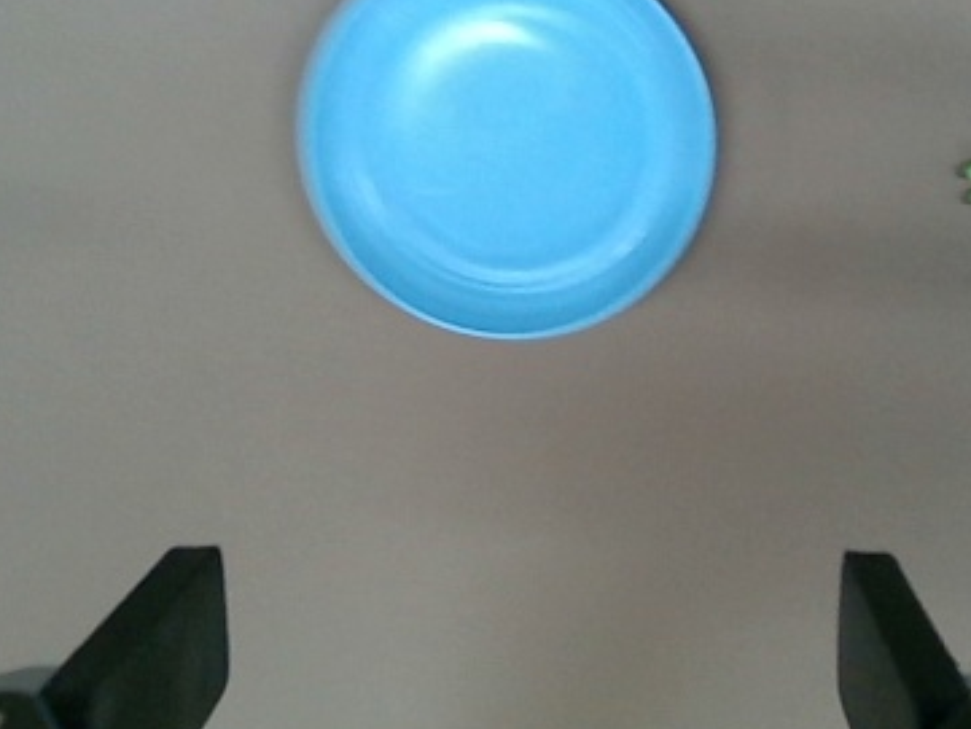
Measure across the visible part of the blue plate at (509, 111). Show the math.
True size ≈ 20.1 cm
Opposite edges: (299, 135), (714, 135)
Size in the image = 714 - 299 = 415 px
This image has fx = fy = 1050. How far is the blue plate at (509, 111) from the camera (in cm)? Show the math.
Depth = focal length · true size / size in the image = 1050 · 20.1 / 415 = 50.9 cm
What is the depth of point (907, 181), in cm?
53.6
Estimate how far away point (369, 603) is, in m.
0.60
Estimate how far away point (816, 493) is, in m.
0.58
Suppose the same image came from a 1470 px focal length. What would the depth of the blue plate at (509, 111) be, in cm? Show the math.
Depth = focal length · true size / size in the image = 1470 · 20.1 / 415 = 71.2 cm
